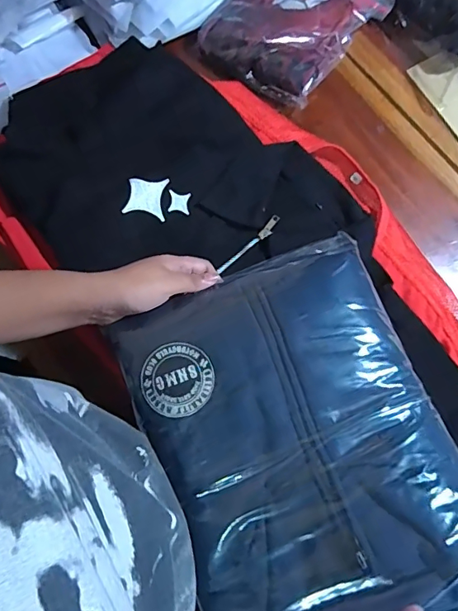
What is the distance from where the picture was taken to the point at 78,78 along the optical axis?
581 mm

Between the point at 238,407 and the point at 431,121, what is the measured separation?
1.609 ft

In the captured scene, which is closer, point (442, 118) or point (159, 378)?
point (159, 378)

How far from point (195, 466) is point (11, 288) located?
0.225 metres

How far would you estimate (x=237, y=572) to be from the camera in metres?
0.387

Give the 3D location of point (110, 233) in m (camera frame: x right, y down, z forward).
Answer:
(-0.132, -0.081, 0.507)

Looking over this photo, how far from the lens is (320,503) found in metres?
0.395

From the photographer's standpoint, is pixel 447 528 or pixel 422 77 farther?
pixel 422 77

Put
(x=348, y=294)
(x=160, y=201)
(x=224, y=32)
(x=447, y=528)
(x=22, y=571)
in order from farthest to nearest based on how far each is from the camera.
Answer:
(x=224, y=32)
(x=160, y=201)
(x=348, y=294)
(x=447, y=528)
(x=22, y=571)

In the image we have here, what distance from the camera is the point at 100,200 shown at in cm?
50.3

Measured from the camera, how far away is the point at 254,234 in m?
0.538

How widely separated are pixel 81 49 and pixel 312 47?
31.1 cm

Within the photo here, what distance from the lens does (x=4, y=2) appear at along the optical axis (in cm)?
51.7

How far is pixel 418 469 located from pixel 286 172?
331 millimetres

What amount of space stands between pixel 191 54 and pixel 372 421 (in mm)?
535

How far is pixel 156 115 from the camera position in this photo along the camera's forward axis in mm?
524

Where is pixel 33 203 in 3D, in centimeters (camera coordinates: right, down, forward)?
(-21.0, -11.0, 48.2)

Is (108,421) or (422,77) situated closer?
(108,421)

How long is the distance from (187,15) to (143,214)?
30.4cm

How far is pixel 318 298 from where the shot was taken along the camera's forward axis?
45.8cm

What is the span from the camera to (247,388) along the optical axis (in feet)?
1.393

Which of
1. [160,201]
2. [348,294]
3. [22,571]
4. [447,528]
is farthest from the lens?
[160,201]

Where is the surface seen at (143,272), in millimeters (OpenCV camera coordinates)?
(-83, -32, 440)
